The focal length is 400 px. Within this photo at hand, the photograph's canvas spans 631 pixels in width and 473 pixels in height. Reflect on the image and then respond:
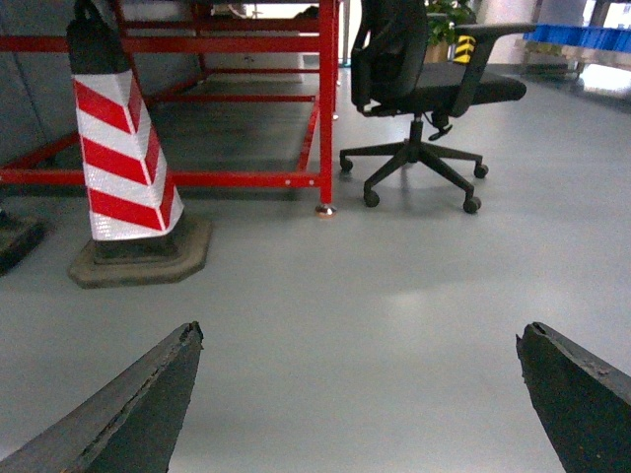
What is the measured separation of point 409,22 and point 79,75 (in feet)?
3.013

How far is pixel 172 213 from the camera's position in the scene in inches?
45.23

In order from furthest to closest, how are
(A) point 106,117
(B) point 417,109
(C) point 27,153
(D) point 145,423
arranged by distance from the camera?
(C) point 27,153 > (B) point 417,109 > (A) point 106,117 > (D) point 145,423

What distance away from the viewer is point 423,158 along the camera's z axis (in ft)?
5.122

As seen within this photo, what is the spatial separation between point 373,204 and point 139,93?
83.8 centimetres

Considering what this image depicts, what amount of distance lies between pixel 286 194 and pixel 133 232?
25.33 inches

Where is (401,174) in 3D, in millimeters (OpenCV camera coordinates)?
(356, -316, 1765)

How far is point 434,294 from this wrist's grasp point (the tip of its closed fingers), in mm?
988

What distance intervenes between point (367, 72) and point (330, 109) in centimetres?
26.4

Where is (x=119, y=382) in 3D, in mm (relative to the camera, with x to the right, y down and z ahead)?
(-40, 27, 79)

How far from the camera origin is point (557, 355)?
0.273 feet

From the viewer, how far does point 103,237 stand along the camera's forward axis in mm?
1080

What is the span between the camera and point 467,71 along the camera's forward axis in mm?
1241

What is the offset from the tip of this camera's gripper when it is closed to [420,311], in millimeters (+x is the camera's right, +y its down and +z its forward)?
(236, 143, 883)

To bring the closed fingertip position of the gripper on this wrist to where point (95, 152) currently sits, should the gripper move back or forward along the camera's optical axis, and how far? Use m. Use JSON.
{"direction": "forward", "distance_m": 0.886}

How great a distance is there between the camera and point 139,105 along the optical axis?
1.029 metres

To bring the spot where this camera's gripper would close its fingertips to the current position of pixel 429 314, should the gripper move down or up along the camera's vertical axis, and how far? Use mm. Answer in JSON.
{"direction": "down", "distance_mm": 149}

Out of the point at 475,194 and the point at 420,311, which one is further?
the point at 475,194

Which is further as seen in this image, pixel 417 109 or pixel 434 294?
pixel 417 109

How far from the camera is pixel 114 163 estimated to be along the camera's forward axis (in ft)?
3.297

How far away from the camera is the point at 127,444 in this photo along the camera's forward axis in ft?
0.239

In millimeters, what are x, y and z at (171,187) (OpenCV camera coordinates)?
(-447, -172, 1168)

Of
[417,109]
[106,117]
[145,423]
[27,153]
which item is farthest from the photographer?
[27,153]

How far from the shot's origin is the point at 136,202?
3.452 feet

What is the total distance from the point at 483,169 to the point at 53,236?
1.668 meters

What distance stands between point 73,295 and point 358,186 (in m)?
1.076

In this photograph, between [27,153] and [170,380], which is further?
[27,153]
